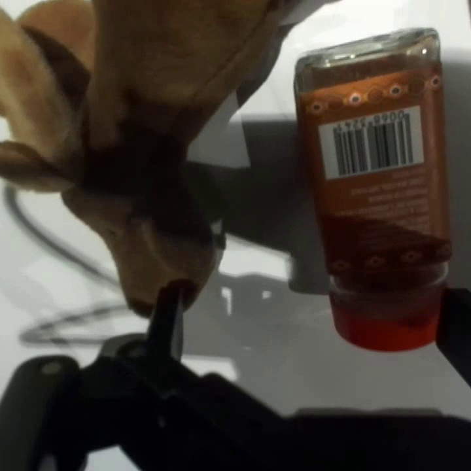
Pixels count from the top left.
Query: Set the gripper width for the orange label: how wide is it? A rough figure will do.
Result: 41mm
Query: longest dimension the orange label
A rough figure will do.
Result: 62mm
Query: Report the depth value at the orange label. A rough figure will do.
Result: 151mm
